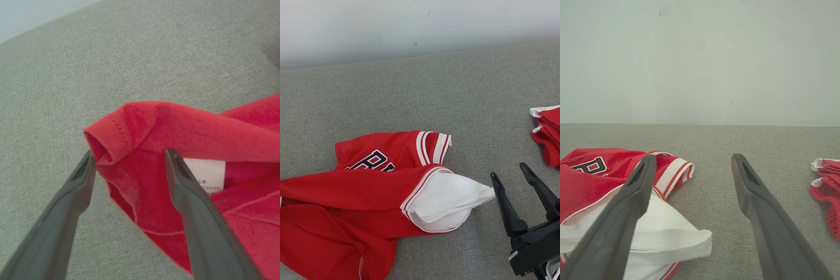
which nearer the spot at column 198, row 79 or the white label @ column 206, row 175: the white label @ column 206, row 175
point-to-point distance the white label @ column 206, row 175–the spot at column 198, row 79: 8.9 cm
sensor-to-spot at column 100, row 221 distance: 14.4 cm
closest to lens, the spot at column 8, row 203 or the spot at column 247, row 105: the spot at column 247, row 105
Euclidean the spot at column 8, row 203–the spot at column 130, row 94: 15.0 cm
